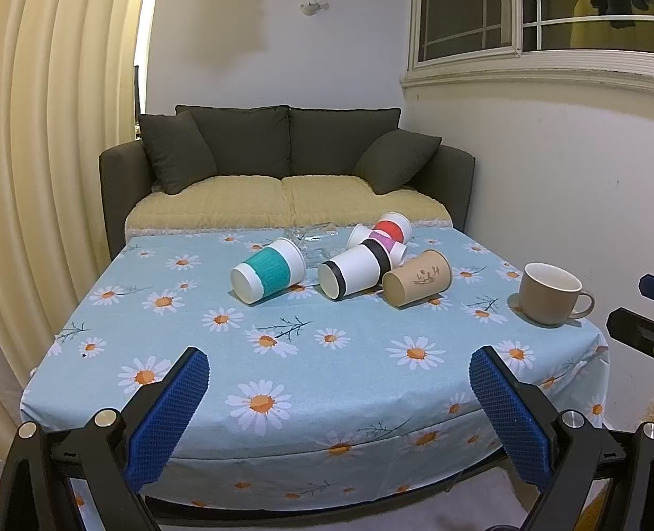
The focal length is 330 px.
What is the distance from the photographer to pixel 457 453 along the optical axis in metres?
0.383

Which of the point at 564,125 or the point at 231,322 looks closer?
the point at 231,322

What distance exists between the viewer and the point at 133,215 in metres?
0.926

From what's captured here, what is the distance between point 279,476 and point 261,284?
0.808 feet

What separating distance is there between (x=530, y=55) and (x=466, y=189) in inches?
22.35

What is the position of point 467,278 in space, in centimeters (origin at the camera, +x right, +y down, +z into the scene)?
(25.2, 2.5, 54.8)

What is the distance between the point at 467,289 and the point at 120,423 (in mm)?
533

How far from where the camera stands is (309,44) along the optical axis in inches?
55.08

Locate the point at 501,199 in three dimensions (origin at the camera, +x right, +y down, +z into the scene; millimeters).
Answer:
(599, -226, 992)

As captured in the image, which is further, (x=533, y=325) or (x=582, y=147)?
(x=582, y=147)

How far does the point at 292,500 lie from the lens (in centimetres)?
35.4

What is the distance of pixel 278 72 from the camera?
1.440 m

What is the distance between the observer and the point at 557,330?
0.396m

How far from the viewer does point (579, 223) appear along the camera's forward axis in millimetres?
683

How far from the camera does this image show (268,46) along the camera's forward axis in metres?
1.368

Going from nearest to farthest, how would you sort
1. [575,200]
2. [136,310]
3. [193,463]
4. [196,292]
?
1. [193,463]
2. [136,310]
3. [196,292]
4. [575,200]

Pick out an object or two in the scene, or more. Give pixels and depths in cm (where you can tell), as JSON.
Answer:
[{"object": "brown kraft cup", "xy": [417, 277], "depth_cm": 44.3}, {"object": "red-sleeved cup", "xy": [391, 230]}, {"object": "teal-sleeved cup", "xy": [269, 277], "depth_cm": 43.8}, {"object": "table", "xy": [213, 382]}, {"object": "beige mug", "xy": [551, 293], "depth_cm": 38.0}, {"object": "dark sofa", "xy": [287, 155], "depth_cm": 147.4}]

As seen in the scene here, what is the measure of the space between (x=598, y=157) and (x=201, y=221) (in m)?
1.168
